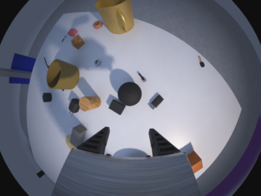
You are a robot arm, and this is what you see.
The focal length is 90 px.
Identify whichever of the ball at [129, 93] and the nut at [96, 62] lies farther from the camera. Farther: the nut
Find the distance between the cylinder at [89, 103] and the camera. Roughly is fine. 18 cm, roughly.
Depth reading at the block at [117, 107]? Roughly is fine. About 22 cm.
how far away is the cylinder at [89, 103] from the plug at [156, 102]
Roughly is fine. Best guess: 16 cm.
